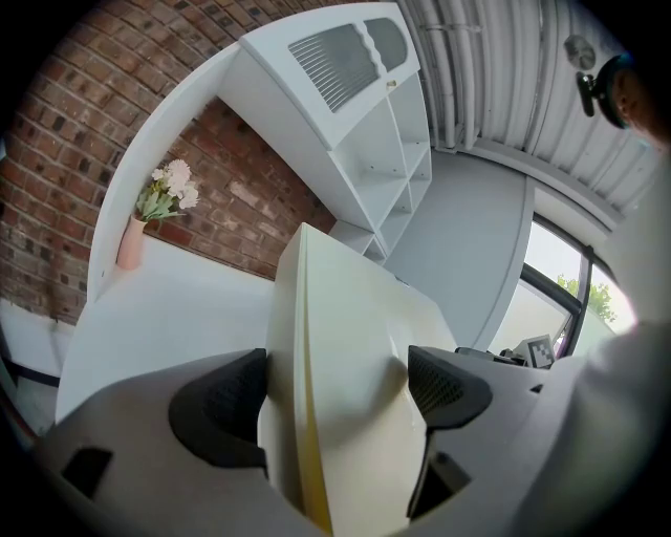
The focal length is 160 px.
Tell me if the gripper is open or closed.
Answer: The gripper is open, with its two black fingers apart on either side of a cream-colored object.
Is the spot at pixel (392, 166) nearer the camera than the spot at pixel (377, 279) is?
Answer: No
How much distance lies between the spot at pixel (377, 279) and the spot near (336, 356), point to point (inches)?
Answer: 3.0
Which is closer: the spot at pixel (255, 317), the spot near (336, 356)?
Answer: spot near (336, 356)
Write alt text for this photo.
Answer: A fisheye view from a gripper shows a cream-colored object between its black fingers, with a white shelving unit, a vase of flowers and a brick wall behind.
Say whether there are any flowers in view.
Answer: Yes, there are flowers in view.
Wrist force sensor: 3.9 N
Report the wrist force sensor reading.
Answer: 3.9 N
